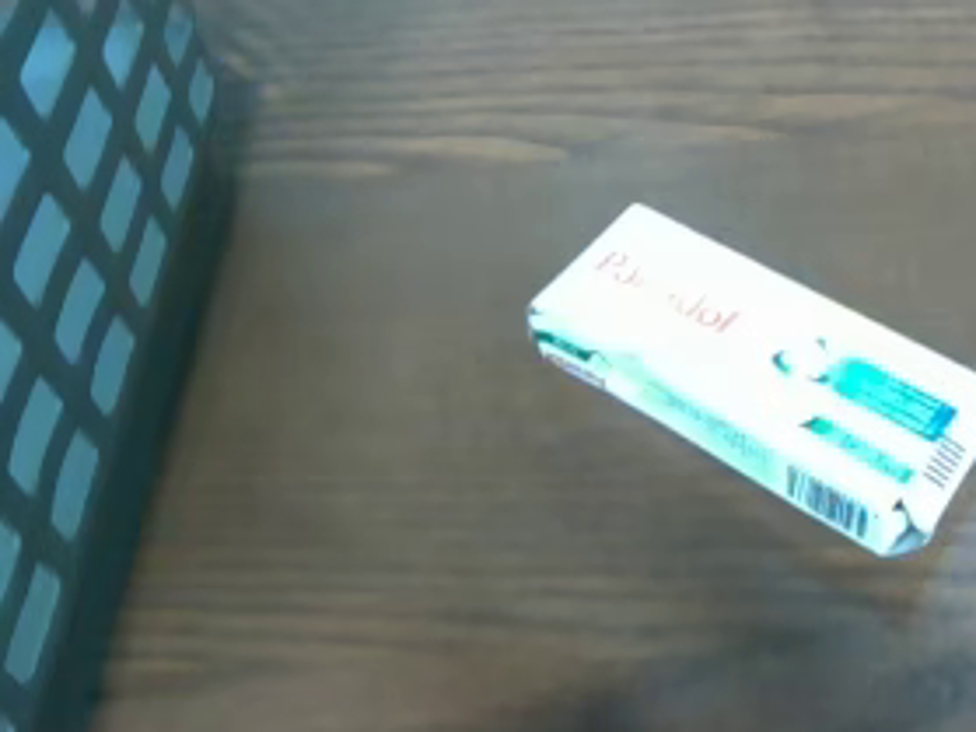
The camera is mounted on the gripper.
Going by the picture, should the white carton at column 841, row 415 be shifted right or left to make it less off-centre? Return JSON.
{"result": "left"}
Suppose the planner flips the frame vertically. Which side, left or right, holds the white carton at column 841, row 415? Return JSON.
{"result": "right"}
